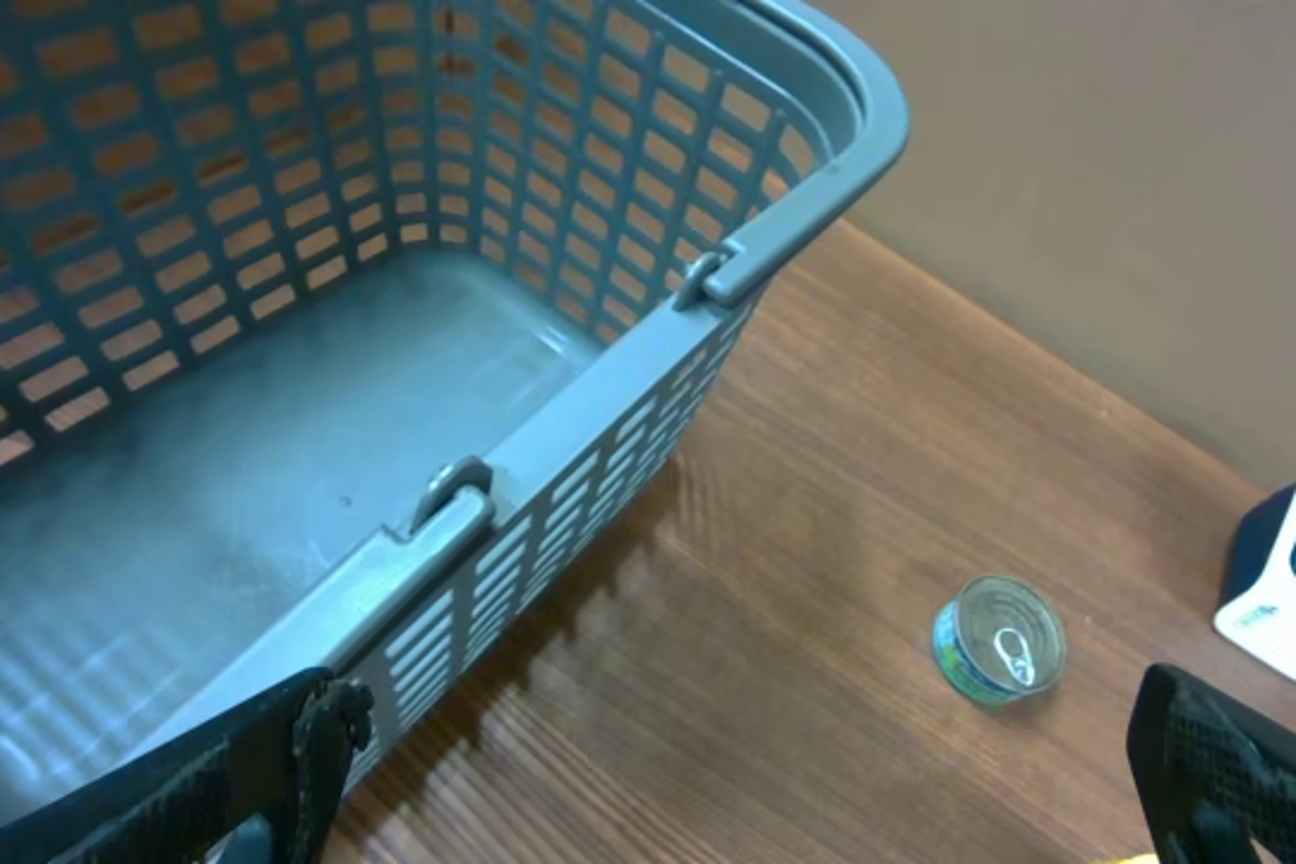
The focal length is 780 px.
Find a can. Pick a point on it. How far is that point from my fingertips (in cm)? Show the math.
Where the fingertips would meet: at (734, 709), depth ≈ 9.5 cm
Can: at (999, 639), depth ≈ 47.6 cm
Forward = object depth - fingertip depth = 47.6 - 9.5 = 38.1 cm
Right of the fingertips ≈ 15.9 cm
Down from the fingertips ≈ 9.2 cm
Total distance = sqrt(forward^2 + right^2 + down^2) = sqrt(38.1^2 + 15.9^2 + 9.2^2) = 42.3 cm
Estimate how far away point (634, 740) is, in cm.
41.8
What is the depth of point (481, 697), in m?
0.409
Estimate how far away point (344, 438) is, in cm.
43.8
